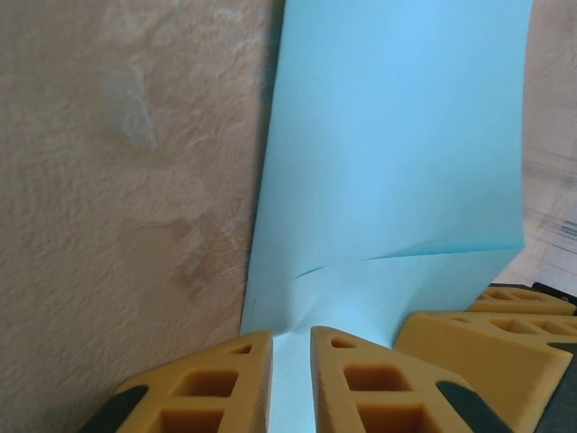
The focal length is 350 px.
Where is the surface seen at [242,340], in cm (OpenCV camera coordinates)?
(-1.0, 3.0, 8.3)

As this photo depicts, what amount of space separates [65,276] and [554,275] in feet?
2.34

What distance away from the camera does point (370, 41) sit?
7.5 cm

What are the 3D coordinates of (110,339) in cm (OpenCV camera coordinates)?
(-3.0, 2.2, 6.0)

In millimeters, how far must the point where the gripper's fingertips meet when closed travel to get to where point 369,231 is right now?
40

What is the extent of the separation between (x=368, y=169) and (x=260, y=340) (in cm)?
5.1

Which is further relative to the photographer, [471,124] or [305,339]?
[471,124]

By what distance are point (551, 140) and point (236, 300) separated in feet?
0.84

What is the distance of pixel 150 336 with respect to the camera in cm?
6.6

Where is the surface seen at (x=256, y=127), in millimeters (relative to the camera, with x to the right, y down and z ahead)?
(-5, -16, 63)

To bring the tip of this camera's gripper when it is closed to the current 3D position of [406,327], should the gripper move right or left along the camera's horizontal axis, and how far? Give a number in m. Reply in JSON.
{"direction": "right", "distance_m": 0.037}

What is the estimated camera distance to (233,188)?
0.214ft

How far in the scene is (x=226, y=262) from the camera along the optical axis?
2.82 inches

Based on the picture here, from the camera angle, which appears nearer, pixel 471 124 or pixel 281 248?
pixel 281 248

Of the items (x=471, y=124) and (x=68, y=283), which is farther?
(x=471, y=124)

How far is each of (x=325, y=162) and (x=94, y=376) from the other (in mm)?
61

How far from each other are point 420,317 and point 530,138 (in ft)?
0.49

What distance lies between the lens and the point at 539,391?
84 millimetres

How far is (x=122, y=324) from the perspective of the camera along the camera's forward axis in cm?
6.0

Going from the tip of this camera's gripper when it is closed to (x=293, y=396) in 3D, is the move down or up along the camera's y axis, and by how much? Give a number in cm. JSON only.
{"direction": "down", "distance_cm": 2.4}

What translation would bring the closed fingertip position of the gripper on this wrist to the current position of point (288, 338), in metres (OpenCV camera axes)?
(0.000, 0.001, 0.005)

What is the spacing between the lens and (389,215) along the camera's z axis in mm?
111

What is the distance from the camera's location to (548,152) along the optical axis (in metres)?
0.25

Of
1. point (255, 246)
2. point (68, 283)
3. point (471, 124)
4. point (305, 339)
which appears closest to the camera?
point (68, 283)

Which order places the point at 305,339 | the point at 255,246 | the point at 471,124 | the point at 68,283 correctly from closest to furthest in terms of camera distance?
the point at 68,283 < the point at 255,246 < the point at 305,339 < the point at 471,124

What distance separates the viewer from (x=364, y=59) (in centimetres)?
7.6

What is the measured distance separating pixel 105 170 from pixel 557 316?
13.9 centimetres
